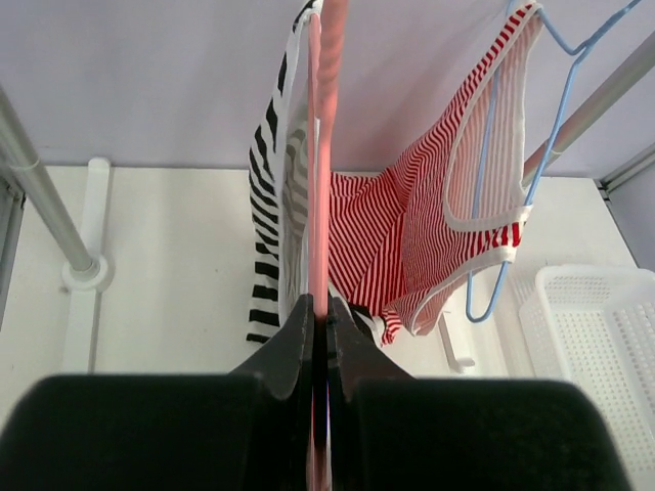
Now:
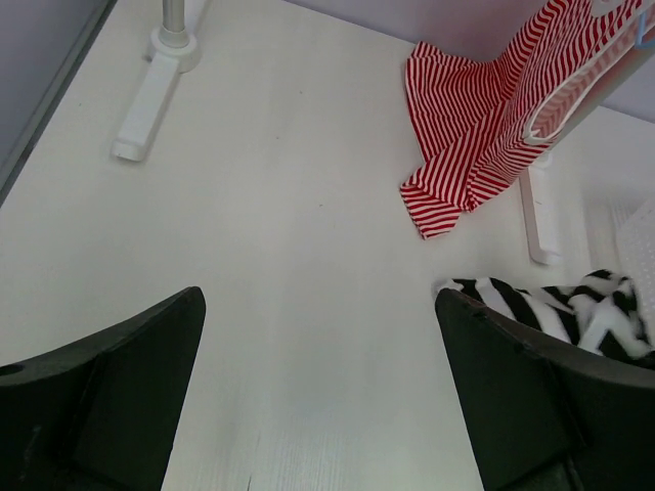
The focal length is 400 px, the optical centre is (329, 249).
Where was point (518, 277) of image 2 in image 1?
hidden
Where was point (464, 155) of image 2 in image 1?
[376, 289]
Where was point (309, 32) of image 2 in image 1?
[212, 196]
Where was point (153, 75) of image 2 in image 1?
[75, 314]
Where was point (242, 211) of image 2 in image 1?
hidden
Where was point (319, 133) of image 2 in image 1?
[243, 310]
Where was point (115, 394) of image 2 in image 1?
on the gripper
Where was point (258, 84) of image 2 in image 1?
[176, 276]
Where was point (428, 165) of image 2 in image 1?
hidden
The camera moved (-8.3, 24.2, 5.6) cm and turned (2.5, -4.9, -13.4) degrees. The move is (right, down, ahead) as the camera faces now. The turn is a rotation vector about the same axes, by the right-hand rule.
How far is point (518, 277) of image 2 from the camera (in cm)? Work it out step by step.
Match in image 1: hidden, so can't triangulate
Depth by eye ≈ 51.5 cm
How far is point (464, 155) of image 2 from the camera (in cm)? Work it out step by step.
Match in image 1: (376, 289)
Lens distortion: small
Without the rotation = (376, 289) rotated by (-2.5, 4.9, 13.4) degrees = (398, 321)
Disparity in y = 321 - 155 = 166 px
Pixels from centre = 321 - 249 = 72 px
Depth = (focal length * move down - pixels from centre * move ahead) / disparity = (400 * 24.2 - 72 * 5.6) / 166 = (9680 - 403.2) / 166 = 9276.8 / 166 = 55.9 cm
